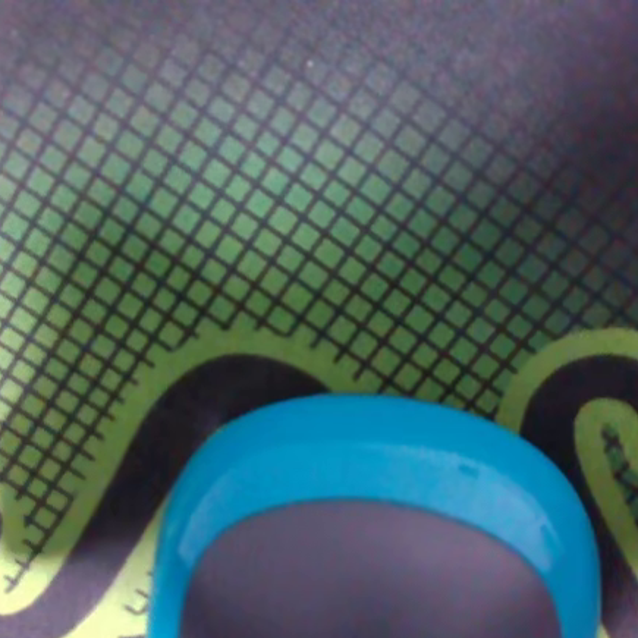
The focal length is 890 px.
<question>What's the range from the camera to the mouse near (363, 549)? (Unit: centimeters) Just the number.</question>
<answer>9.7</answer>
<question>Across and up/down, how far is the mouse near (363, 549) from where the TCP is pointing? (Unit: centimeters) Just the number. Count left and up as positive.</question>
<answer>(-0.4, +1.9)</answer>
